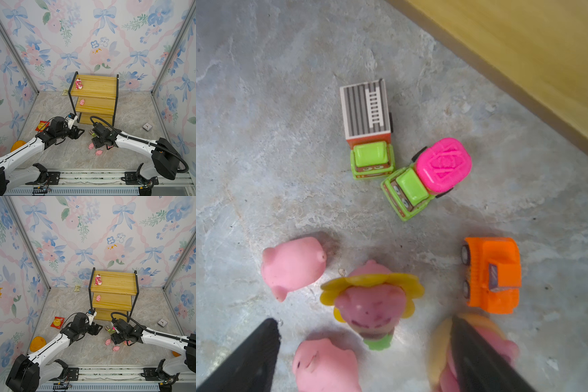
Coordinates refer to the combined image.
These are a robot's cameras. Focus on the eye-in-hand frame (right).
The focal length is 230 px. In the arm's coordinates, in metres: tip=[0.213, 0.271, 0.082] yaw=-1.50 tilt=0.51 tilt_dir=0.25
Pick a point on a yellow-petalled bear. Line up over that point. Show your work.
Yellow-petalled bear: at (371, 301)
Spot straight below the gripper: (365, 314)
Offset right in the picture ≈ 0.003 m
Offset up in the picture ≈ 0.005 m
Picture right, in the arm's axes = (cos(yaw), sin(yaw)) = (cos(-1.50), sin(-1.50)) = (0.071, -0.997)
Picture up, in the arm's axes = (-sin(yaw), cos(yaw)) = (0.997, 0.071)
Move = offset right · picture right + offset up · picture up = 0.003 · (0.071, -0.997) + 0.005 · (0.997, 0.071) = (0.005, -0.003) m
Goal = tip + move = (0.213, 0.271) + (0.005, -0.003) = (0.218, 0.268) m
Length of the move = √(0.005² + (-0.003)²) = 0.006 m
Lined up before moving (within 0.02 m)? 0.006 < 0.02, so yes
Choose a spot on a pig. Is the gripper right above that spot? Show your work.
Pig: at (326, 371)
Spot straight below the gripper: (365, 314)
Offset right in the picture ≈ -0.027 m
Offset up in the picture ≈ -0.048 m
Picture right, in the arm's axes = (cos(yaw), sin(yaw)) = (cos(-1.50), sin(-1.50)) = (0.071, -0.997)
Picture up, in the arm's axes = (-sin(yaw), cos(yaw)) = (0.997, 0.071)
Move = offset right · picture right + offset up · picture up = -0.027 · (0.071, -0.997) + (-0.048) · (0.997, 0.071) = (-0.050, 0.024) m
Goal = tip + move = (0.213, 0.271) + (-0.050, 0.024) = (0.163, 0.295) m
Length of the move = √((-0.050)² + 0.024²) = 0.055 m
Lined up (within 0.02 m)? 0.055 ≥ 0.02, so no
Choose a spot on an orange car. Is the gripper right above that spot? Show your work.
Orange car: at (492, 274)
Spot straight below the gripper: (365, 314)
Offset right in the picture ≈ 0.070 m
Offset up in the picture ≈ 0.012 m
Picture right, in the arm's axes = (cos(yaw), sin(yaw)) = (cos(-1.50), sin(-1.50)) = (0.071, -0.997)
Picture up, in the arm's axes = (-sin(yaw), cos(yaw)) = (0.997, 0.071)
Move = offset right · picture right + offset up · picture up = 0.070 · (0.071, -0.997) + 0.012 · (0.997, 0.071) = (0.017, -0.069) m
Goal = tip + move = (0.213, 0.271) + (0.017, -0.069) = (0.230, 0.202) m
Length of the move = √(0.017² + (-0.069)²) = 0.071 m
Lined up (within 0.02 m)? 0.071 ≥ 0.02, so no
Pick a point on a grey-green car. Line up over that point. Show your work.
Grey-green car: at (368, 129)
Spot straight below the gripper: (365, 314)
Offset right in the picture ≈ 0.001 m
Offset up in the picture ≈ 0.089 m
Picture right, in the arm's axes = (cos(yaw), sin(yaw)) = (cos(-1.50), sin(-1.50)) = (0.071, -0.997)
Picture up, in the arm's axes = (-sin(yaw), cos(yaw)) = (0.997, 0.071)
Move = offset right · picture right + offset up · picture up = 0.001 · (0.071, -0.997) + 0.089 · (0.997, 0.071) = (0.089, 0.005) m
Goal = tip + move = (0.213, 0.271) + (0.089, 0.005) = (0.302, 0.276) m
Length of the move = √(0.089² + 0.005²) = 0.089 m
Lined up before moving (within 0.02 m)? 0.089 ≥ 0.02, so no
